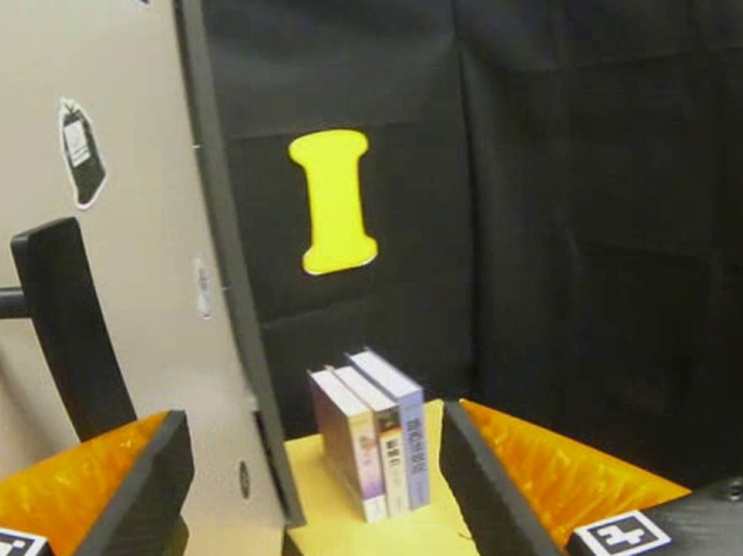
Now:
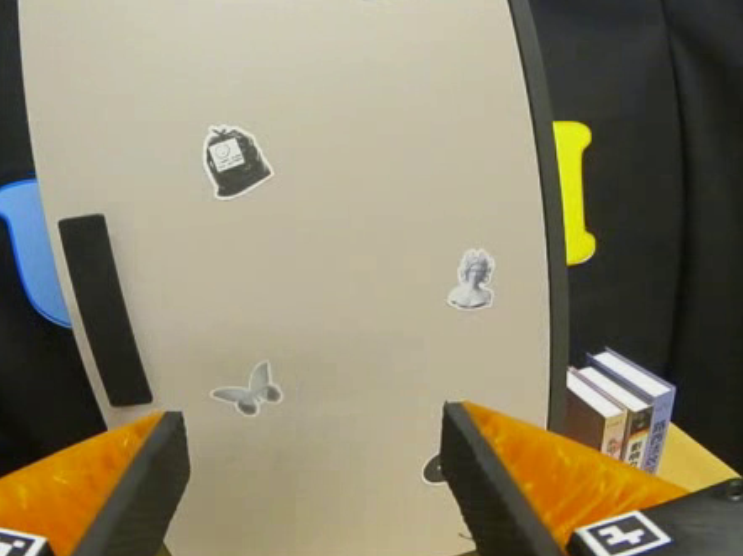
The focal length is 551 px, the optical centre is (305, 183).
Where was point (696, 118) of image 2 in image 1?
[479, 124]
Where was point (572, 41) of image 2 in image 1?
[346, 51]
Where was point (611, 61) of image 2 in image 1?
[392, 70]
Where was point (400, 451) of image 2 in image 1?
hidden
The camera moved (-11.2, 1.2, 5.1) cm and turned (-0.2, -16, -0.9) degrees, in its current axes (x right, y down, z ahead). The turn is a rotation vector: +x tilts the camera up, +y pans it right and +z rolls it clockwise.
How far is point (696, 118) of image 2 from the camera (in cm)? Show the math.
Match in image 1: (479, 124)
Lens distortion: too large to triangulate
Depth by eye ≈ 77.2 cm
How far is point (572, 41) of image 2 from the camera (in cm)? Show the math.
Match in image 1: (346, 51)
Lens distortion: too large to triangulate
Depth by eye ≈ 78.1 cm
